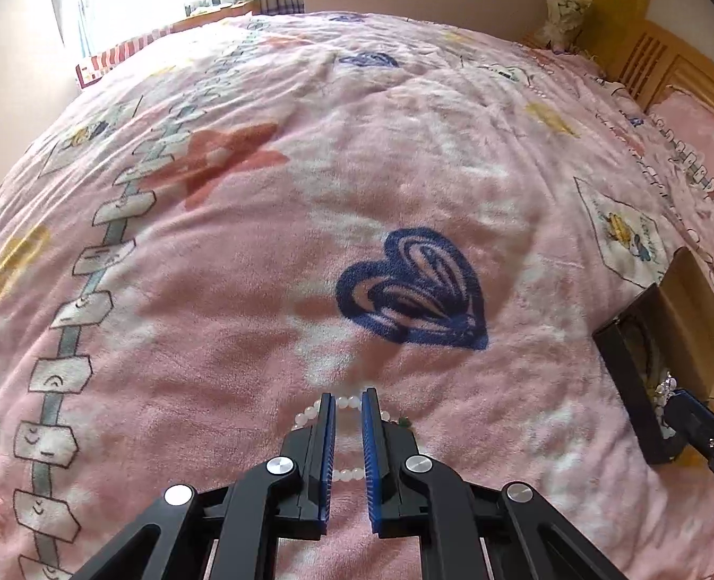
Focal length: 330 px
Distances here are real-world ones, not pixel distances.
distance from the spot at pixel [284, 221] to the spot at pixel [188, 369] = 146 millimeters
the spot at pixel [483, 183] z distance from camera = 329 millimeters
the spot at pixel [284, 221] depth (from camera) = 274 millimeters
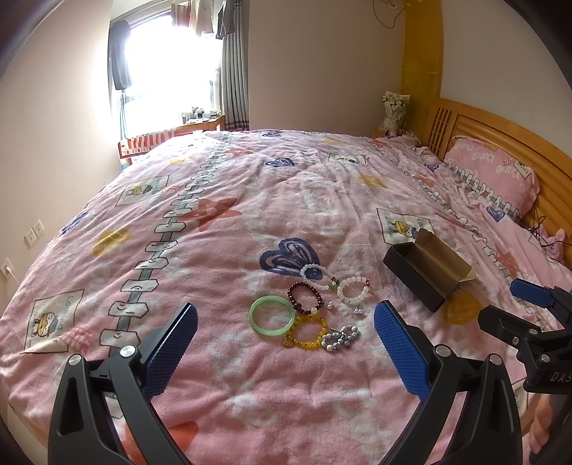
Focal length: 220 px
distance from the spot at pixel [210, 330] to the spot at pixel [193, 100] = 2857 millimeters
the spot at pixel [330, 189] z distance from camera = 680 millimeters
the spot at pixel [210, 330] depth (from camera) = 313 millimeters
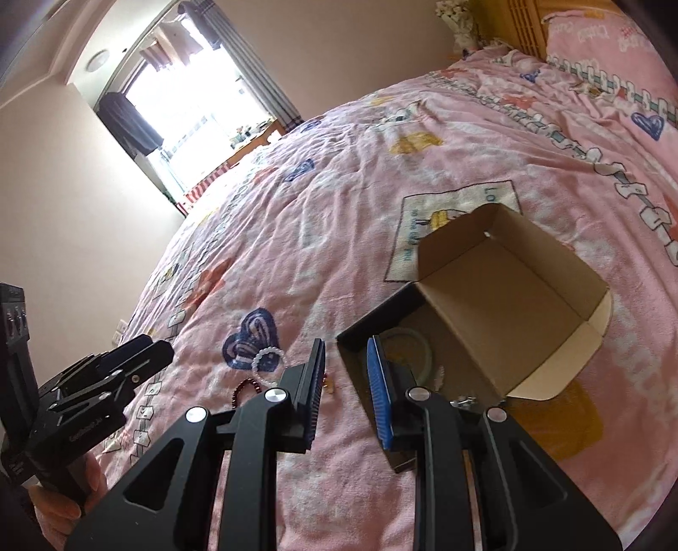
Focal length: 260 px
distance from the spot at pixel [407, 471] to the spot at pixel [398, 64] = 1980 millimeters
the spot at pixel [206, 278] z distance from camera = 585 millimeters
the spot at pixel [407, 471] depth (from camera) = 179 millimeters
